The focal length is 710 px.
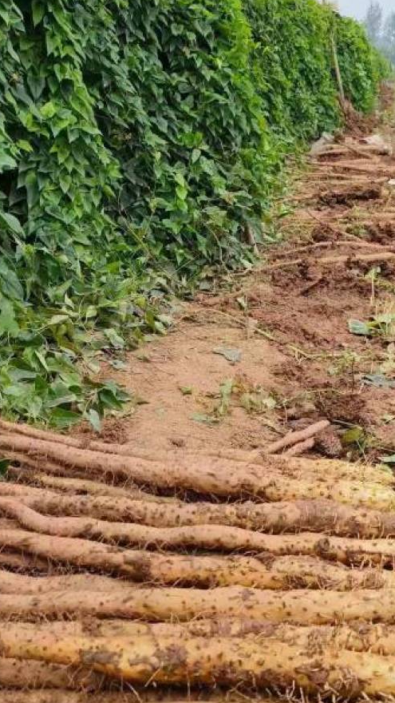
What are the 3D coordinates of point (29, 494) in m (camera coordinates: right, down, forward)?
(-0.66, 0.56, 2.71)

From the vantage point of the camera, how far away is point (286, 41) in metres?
12.7

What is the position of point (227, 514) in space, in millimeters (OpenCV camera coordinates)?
(112, 604, 2605)

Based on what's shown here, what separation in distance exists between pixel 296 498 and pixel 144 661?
3.45ft

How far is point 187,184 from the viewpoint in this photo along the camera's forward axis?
6294 millimetres

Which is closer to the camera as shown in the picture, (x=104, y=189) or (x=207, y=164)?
(x=104, y=189)

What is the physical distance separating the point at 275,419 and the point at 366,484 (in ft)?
3.96

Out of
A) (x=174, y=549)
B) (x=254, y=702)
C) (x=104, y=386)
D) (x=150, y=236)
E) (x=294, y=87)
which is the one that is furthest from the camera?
(x=294, y=87)

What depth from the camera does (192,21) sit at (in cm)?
635

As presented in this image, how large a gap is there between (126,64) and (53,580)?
4.39 metres

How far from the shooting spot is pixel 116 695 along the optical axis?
195cm

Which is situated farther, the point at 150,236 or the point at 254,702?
the point at 150,236

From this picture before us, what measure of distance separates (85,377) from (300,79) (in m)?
10.9

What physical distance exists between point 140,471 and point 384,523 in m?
0.97

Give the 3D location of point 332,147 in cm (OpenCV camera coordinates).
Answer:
(254, -385, 1381)

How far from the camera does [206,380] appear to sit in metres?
4.56

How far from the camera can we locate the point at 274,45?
11789 mm

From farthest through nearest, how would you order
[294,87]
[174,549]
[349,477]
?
[294,87] > [349,477] > [174,549]

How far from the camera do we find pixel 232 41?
6.83 meters

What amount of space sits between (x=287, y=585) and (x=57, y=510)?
922 mm

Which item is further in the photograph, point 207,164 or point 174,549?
point 207,164

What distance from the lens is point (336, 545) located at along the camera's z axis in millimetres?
2524

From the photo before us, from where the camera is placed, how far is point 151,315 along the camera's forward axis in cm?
524
